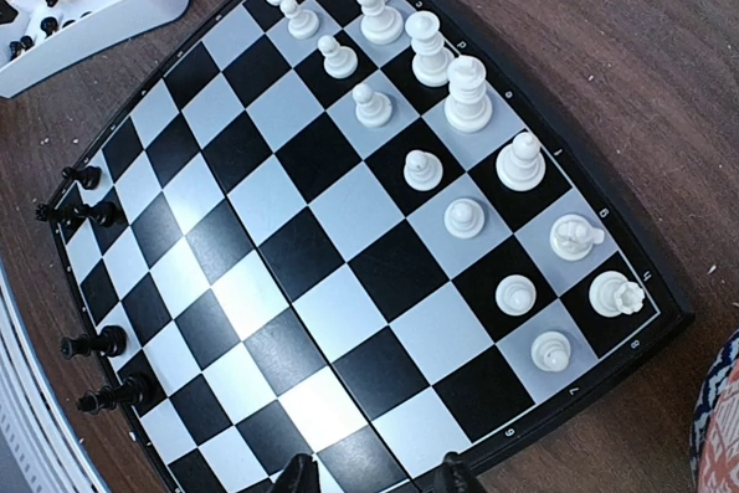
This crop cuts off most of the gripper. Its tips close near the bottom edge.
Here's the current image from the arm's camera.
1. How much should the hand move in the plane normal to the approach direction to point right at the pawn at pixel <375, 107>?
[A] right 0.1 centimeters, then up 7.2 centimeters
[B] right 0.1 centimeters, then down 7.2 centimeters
[A] right 0.1 centimeters, then up 7.2 centimeters
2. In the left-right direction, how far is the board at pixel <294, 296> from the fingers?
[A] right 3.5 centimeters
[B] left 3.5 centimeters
[B] left 3.5 centimeters
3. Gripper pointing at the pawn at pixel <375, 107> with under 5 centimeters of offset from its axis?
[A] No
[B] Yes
[A] No
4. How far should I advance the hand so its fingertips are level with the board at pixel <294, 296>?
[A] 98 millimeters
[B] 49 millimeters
[A] 98 millimeters
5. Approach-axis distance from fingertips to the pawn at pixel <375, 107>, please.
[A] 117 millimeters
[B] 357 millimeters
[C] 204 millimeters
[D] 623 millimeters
[A] 117 millimeters
